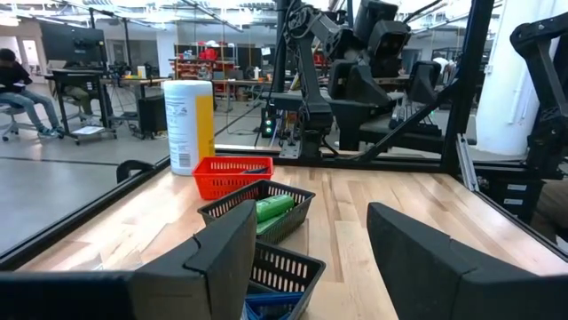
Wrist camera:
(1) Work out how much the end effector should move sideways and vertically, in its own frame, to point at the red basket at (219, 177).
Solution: Left: 0.12 m, down: 0.12 m.
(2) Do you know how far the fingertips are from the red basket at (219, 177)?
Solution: Approximately 0.36 m.
